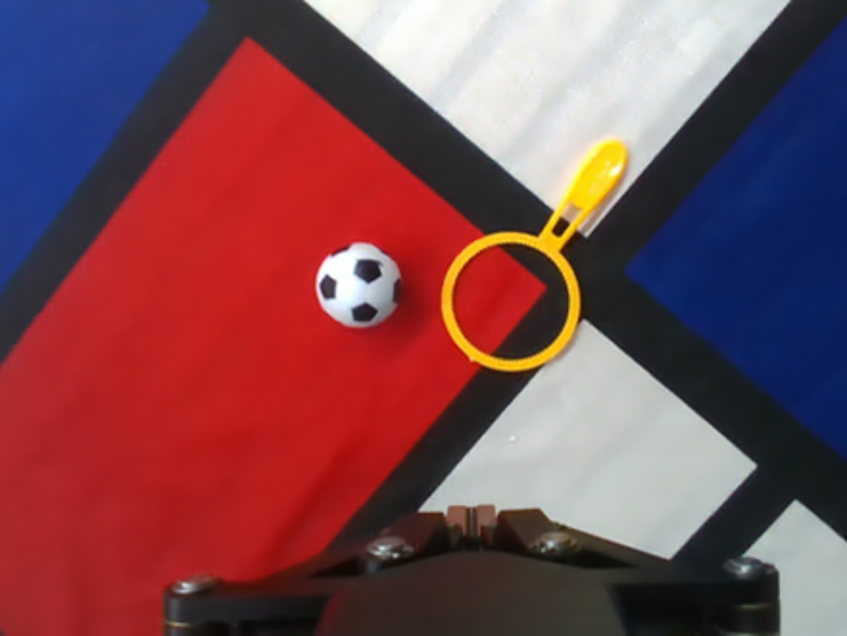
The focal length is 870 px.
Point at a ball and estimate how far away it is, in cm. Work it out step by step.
Location: (360, 273)
Opposite edges: (329, 256), (389, 315)
Size in pixels = sqrt((389 - 329)^2 + (315 - 256)^2) = 84 px
Physical size: about 3.5 cm
Depth = focal length * physical size / size in pixels = 870 * 3.5 / 84 = 36.2 cm
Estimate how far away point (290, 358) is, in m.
0.389
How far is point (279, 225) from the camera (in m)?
0.383
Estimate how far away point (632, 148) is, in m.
0.365
